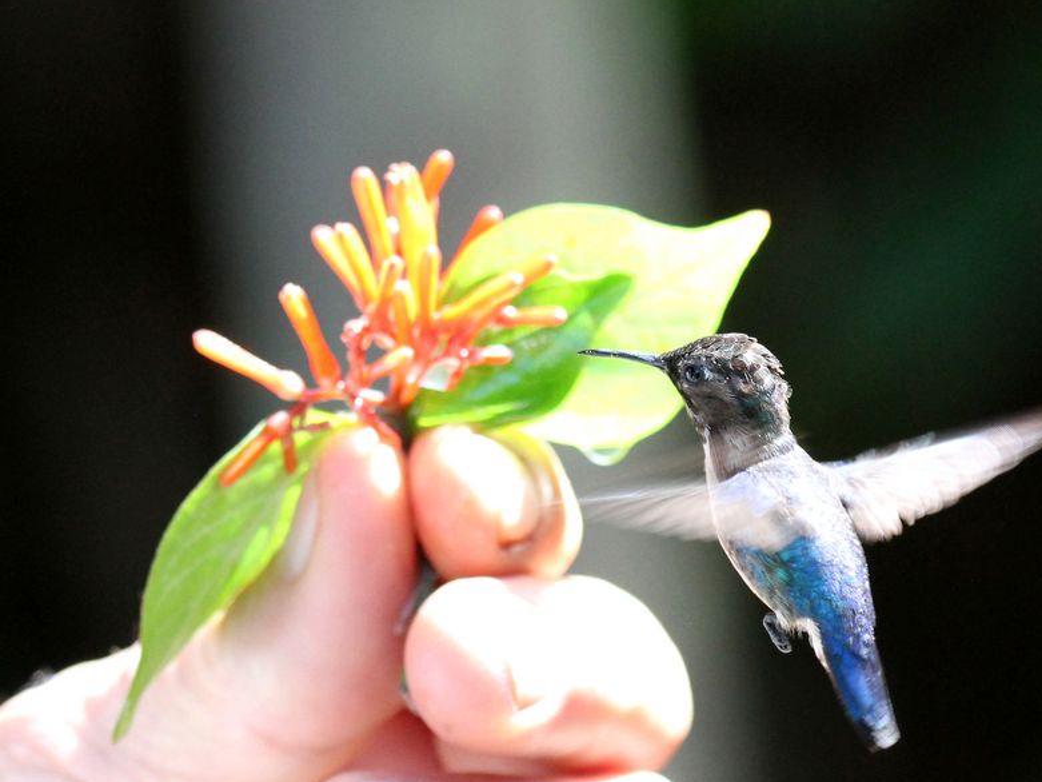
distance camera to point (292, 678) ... 220 mm.
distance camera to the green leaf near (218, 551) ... 196 mm.
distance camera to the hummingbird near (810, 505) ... 213 mm.
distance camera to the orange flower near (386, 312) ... 199 mm.
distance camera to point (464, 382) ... 206 mm.
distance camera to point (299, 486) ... 206 mm.
